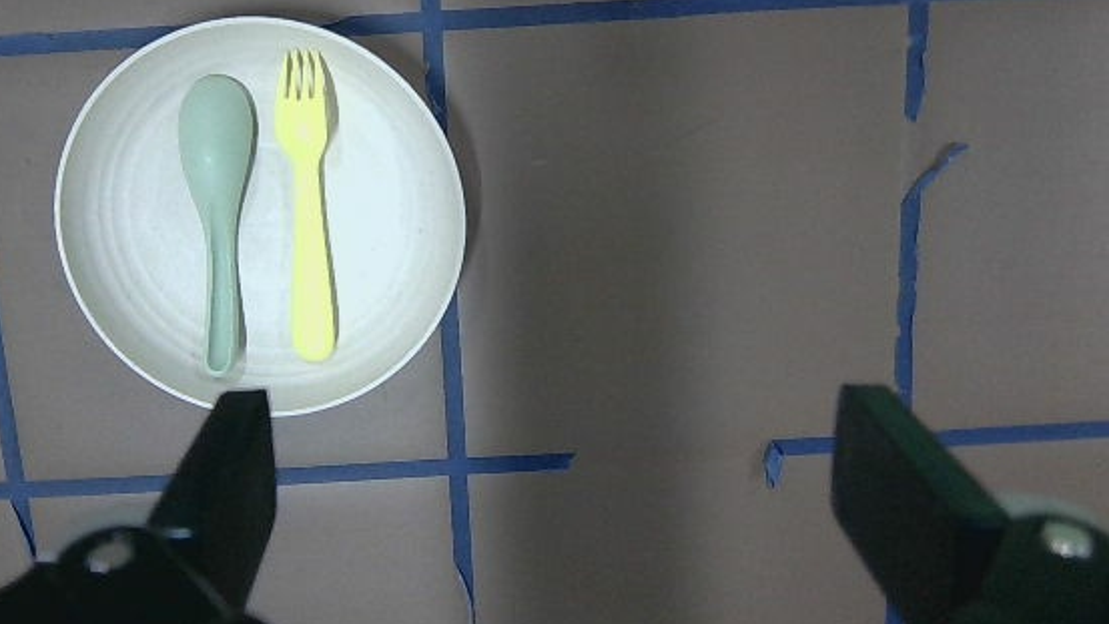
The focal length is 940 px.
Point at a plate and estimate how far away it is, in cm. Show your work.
Position in the image: (388, 207)
Edge pixels: (55, 216), (464, 216)
Apparent size = 464 - 55 = 409 px
True size ~ 20.1 cm
Distance from the camera = focal length * true size / apparent size = 940 * 20.1 / 409 = 46.2 cm
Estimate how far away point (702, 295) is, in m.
0.492
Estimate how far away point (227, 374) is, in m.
0.493
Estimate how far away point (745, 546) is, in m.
0.525
